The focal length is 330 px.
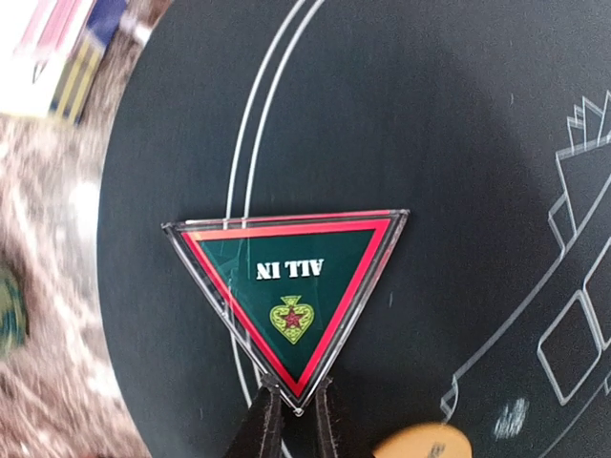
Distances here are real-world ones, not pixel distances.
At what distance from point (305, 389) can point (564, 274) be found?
11.2 centimetres

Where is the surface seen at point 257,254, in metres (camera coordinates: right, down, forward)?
(-0.011, 0.007, 0.094)

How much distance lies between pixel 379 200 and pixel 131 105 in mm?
88

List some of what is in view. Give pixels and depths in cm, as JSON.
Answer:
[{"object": "round black mat", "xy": [430, 114], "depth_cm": 10.0}, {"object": "triangular all-in marker", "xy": [286, 286], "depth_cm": 9.4}]

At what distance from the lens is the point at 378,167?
0.324ft

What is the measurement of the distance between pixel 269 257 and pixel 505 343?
0.093 metres

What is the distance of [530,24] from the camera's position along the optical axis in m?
0.103

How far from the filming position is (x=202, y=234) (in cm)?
9.3

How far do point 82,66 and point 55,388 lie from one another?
12.1cm

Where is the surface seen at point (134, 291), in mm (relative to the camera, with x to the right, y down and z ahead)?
(-52, 20, 95)

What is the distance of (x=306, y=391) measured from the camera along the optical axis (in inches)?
3.31

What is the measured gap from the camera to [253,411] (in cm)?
7.3

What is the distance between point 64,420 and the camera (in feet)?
0.310

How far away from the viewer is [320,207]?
0.098 m

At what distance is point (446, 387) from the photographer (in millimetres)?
99
